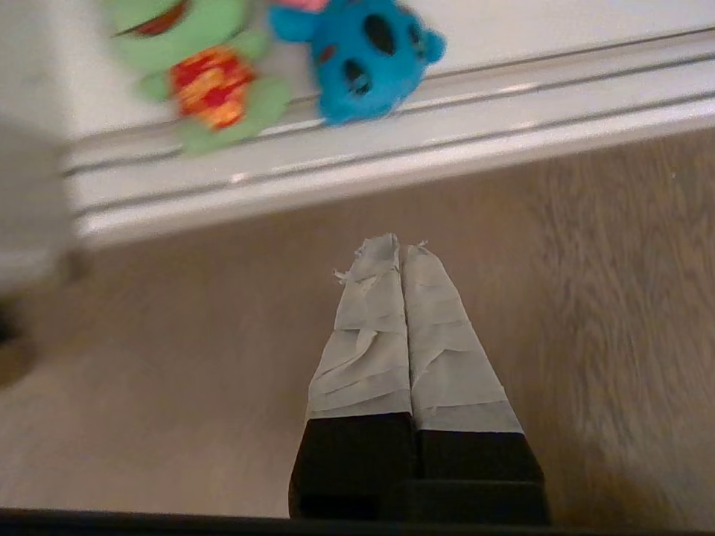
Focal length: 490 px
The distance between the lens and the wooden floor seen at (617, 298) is 25 inches.
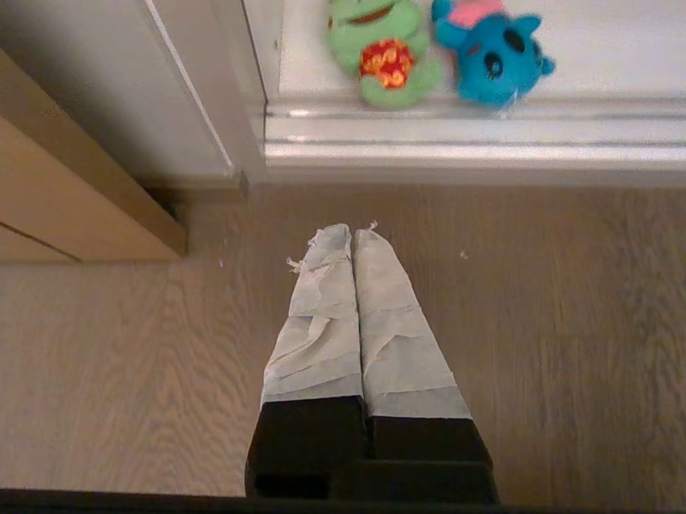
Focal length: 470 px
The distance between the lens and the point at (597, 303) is 27 inches.
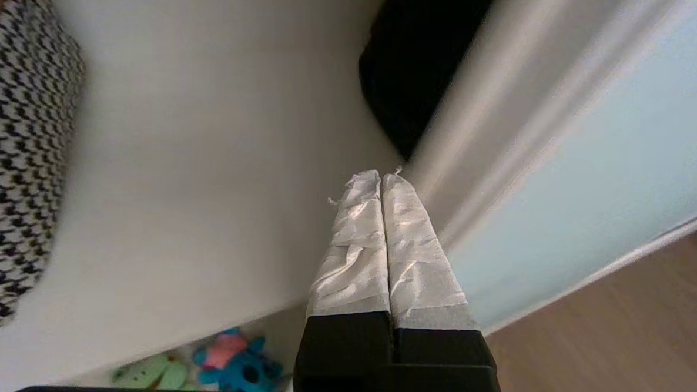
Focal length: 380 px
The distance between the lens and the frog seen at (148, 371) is 29 inches.
